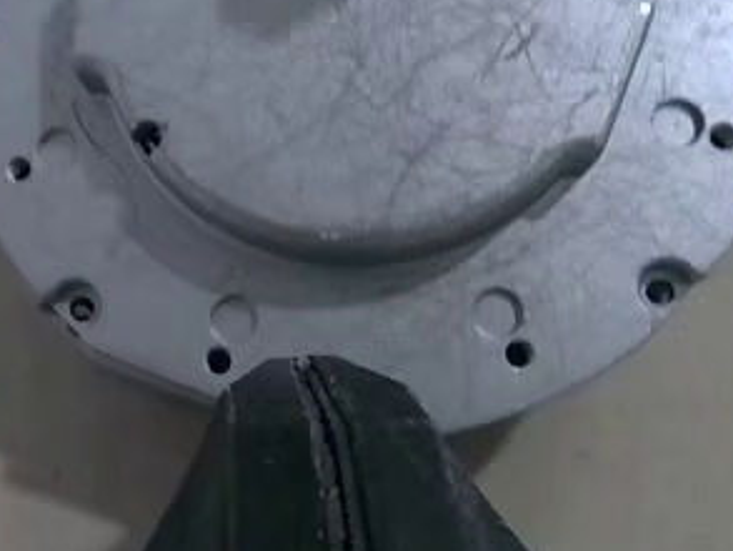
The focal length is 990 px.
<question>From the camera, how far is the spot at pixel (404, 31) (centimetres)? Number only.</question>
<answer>10.6</answer>
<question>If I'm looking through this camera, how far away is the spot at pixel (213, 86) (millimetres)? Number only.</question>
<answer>103</answer>
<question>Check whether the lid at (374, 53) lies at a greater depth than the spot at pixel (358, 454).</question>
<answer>yes</answer>
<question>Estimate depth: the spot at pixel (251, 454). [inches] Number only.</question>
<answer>2.9</answer>
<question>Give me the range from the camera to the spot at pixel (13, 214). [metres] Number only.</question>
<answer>0.105</answer>
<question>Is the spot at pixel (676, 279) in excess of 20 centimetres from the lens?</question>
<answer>no</answer>
